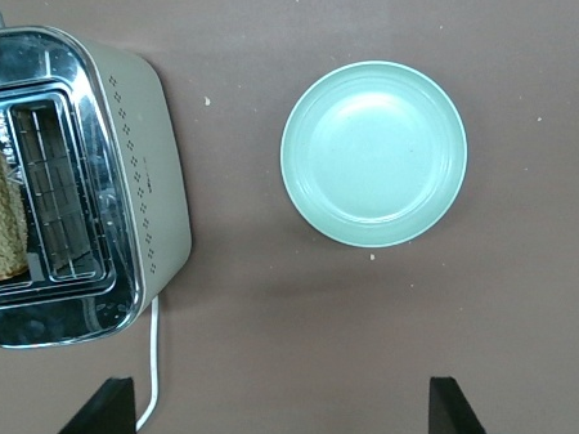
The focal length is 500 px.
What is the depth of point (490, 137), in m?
0.55
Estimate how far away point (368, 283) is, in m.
0.58
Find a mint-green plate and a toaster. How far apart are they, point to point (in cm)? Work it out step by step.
Mint-green plate: at (372, 151), depth: about 54.6 cm
Toaster: at (72, 110), depth: about 36.7 cm
Gap in the image plane: about 24.2 cm
Depth gap = 54.6 - 36.7 = 17.9 cm
Distance = sqrt(gap in the image plane^2 + depth gap^2) = sqrt(24.2^2 + 17.9^2) = 30.1 cm
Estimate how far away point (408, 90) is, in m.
0.53
